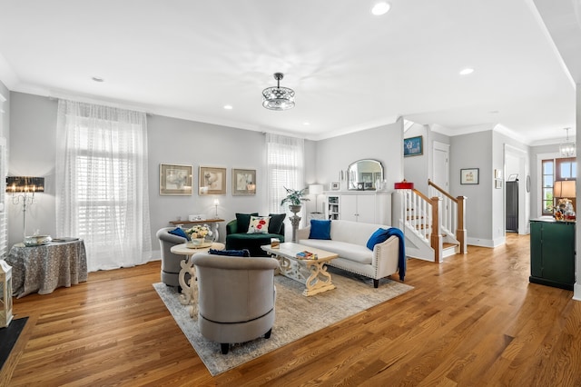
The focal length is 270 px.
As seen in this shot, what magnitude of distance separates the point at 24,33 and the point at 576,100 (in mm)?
6372

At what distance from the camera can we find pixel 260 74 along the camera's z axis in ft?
12.0

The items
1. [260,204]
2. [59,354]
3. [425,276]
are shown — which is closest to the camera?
[59,354]

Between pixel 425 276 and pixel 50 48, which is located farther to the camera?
pixel 425 276

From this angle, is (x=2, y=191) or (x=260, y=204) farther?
(x=260, y=204)

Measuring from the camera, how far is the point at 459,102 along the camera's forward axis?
476cm

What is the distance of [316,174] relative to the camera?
7781 mm

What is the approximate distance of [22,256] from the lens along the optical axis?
3549 millimetres

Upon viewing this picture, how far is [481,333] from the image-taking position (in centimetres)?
257

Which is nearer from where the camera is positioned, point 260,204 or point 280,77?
point 280,77

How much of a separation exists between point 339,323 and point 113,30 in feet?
12.2

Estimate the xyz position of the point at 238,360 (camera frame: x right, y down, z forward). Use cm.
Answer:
(-42, 133, 216)

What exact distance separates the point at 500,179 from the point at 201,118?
7233 millimetres

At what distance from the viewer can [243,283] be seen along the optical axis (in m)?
2.21

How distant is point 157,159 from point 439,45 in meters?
4.90

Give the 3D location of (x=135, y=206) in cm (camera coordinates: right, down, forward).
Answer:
(-281, 24, 494)

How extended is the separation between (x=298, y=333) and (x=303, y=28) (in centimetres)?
292

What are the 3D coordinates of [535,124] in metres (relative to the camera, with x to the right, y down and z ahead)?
(5.61, -1.59, 6.23)

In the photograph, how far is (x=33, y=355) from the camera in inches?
87.8

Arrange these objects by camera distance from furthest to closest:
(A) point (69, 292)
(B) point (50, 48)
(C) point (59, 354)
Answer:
1. (A) point (69, 292)
2. (B) point (50, 48)
3. (C) point (59, 354)

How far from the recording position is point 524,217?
8070 mm

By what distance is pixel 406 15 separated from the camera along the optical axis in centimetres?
243

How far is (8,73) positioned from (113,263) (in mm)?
3109
